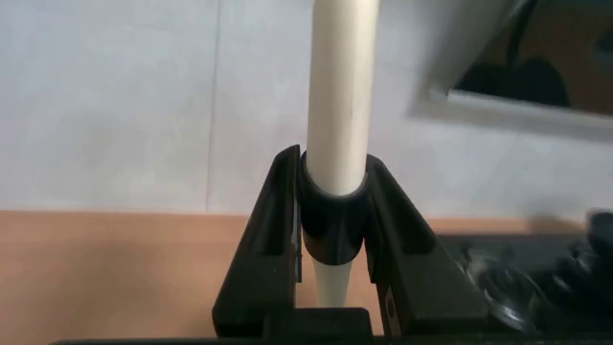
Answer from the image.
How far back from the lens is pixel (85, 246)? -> 573 millimeters
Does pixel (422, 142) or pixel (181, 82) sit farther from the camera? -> Pixel (422, 142)
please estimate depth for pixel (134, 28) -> 499 millimeters
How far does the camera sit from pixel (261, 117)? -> 642 millimeters
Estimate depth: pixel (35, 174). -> 595 millimeters
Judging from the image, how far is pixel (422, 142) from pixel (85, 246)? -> 775 millimeters
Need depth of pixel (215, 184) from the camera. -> 708 millimeters
